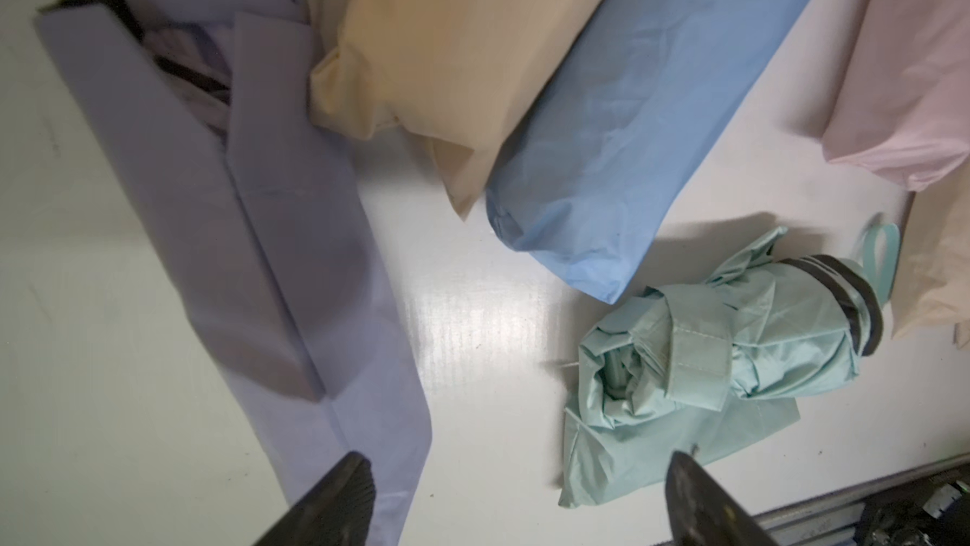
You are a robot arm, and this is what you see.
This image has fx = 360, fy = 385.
how far ahead along the gripper direction is the sky-blue smooth fabric sleeve at column 691, row 21
That'd be 8.5 centimeters.
Align with the sky-blue smooth fabric sleeve at column 691, row 21: left or right?
Pretty sure it's right.
In the wrist image, what vertical offset does the sky-blue smooth fabric sleeve at column 691, row 21 have from the end effector's pointing axis?
A correction of 10.2 centimeters up.
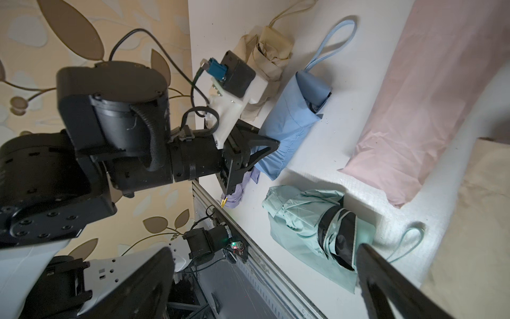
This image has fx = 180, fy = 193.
how far ahead along the gripper direction is the pink cloth at column 452, row 51
That'd be 9.1 centimeters.
Align with the pink cloth at column 452, row 51: left or right?
Pretty sure it's right.
In the wrist image, what vertical offset does the pink cloth at column 452, row 51 have from the end effector's pointing axis?
A correction of 9.4 centimeters up.
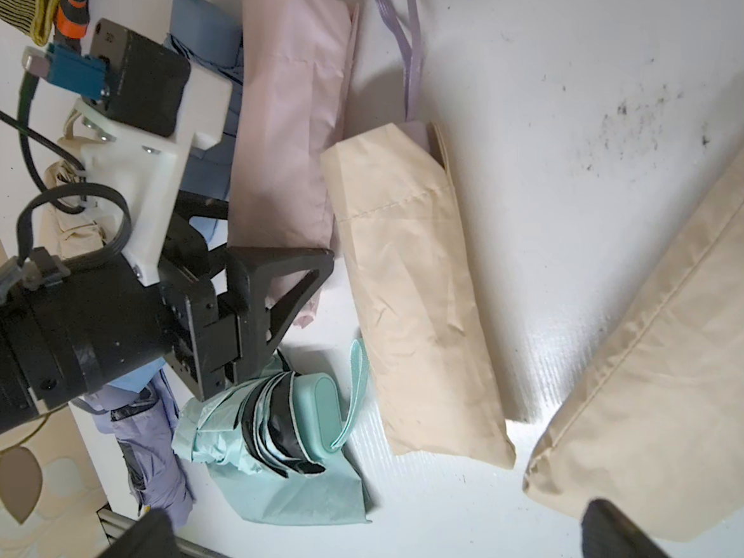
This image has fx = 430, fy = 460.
how far ahead along the gripper direction is the lilac handle at column 412, row 46
That'd be 17.5 centimeters.
Align with the lilac handle at column 412, row 46: left or right?
Pretty sure it's right.
In the wrist image, what vertical offset does the lilac handle at column 412, row 46 have from the end effector's pointing axis?
A correction of 9.5 centimeters up.
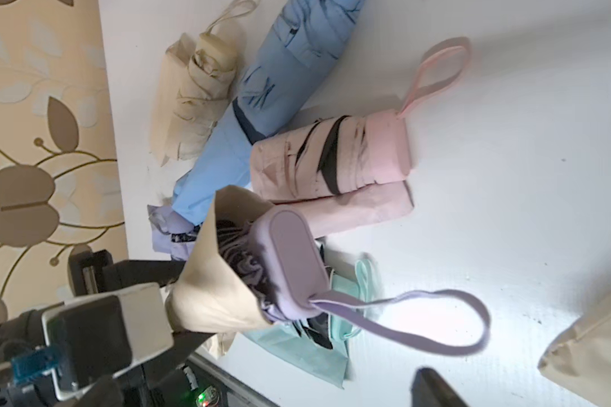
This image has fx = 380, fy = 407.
how far ahead along the gripper direction is the blue umbrella
That'd be 28.6 centimeters.
Align with the blue umbrella: left or right?
Pretty sure it's right.
In the wrist image, what vertical offset does the blue umbrella have from the end effector's pointing axis?
A correction of 5.5 centimeters up.
